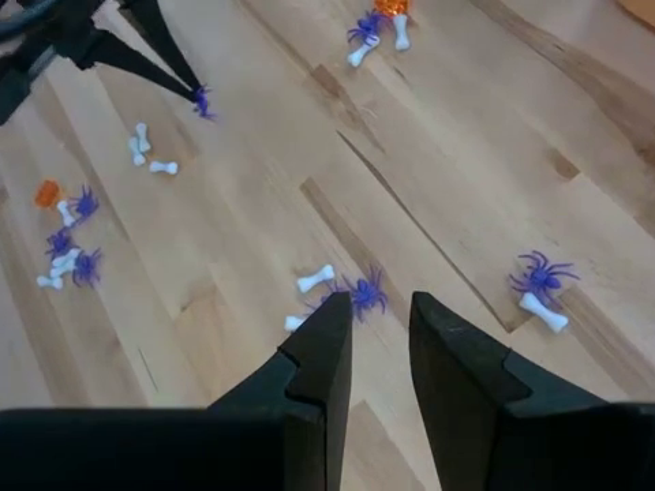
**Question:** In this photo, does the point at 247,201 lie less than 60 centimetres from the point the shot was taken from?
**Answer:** Yes.

